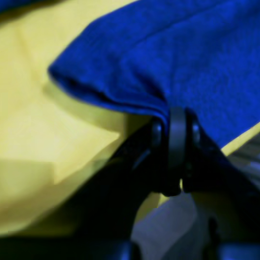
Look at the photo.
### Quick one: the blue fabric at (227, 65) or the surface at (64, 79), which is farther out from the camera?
The blue fabric at (227, 65) is further away.

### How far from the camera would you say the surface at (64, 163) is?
10.6 centimetres, roughly.

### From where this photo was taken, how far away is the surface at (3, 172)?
It's 9.9 centimetres away.

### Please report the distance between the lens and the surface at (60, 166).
Close to 10.6 centimetres.

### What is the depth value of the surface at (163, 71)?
11.3 centimetres, roughly.

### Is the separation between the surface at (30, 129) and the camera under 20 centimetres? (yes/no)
Yes

